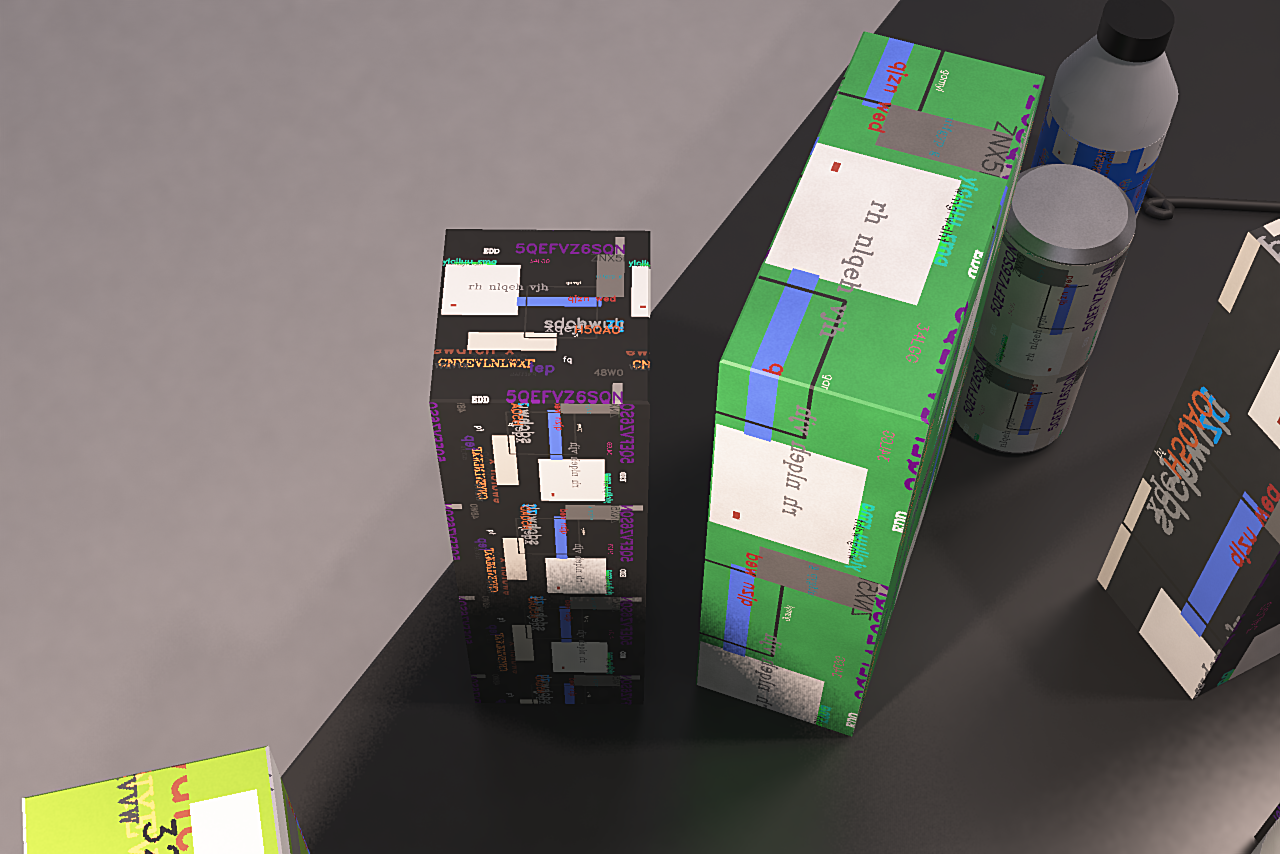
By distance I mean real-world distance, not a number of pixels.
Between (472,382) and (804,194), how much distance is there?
0.127 meters

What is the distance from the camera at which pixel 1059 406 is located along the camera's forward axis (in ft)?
2.409

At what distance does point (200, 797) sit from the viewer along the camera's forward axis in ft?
1.429

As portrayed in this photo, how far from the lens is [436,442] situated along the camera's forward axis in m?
0.541

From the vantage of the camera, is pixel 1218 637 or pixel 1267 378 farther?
pixel 1218 637

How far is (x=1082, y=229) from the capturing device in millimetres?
659

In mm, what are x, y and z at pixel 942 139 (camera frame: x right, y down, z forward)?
(102, -97, 577)

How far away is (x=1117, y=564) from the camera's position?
2.306 ft

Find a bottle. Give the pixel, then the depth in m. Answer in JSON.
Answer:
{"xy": [1114, 98], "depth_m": 0.745}

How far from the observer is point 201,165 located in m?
1.793

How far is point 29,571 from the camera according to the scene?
150.3cm

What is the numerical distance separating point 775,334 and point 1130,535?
0.761 ft

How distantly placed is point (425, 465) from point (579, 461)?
103.9 cm

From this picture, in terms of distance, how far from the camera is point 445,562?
4.960 feet

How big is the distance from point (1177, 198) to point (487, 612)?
1.402 ft

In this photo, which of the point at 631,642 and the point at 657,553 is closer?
the point at 631,642

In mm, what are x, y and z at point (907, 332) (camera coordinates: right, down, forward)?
(82, -29, 528)

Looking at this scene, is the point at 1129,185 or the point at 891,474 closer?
the point at 891,474

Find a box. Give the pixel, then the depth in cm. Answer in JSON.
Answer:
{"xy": [853, 373], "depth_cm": 51.8}
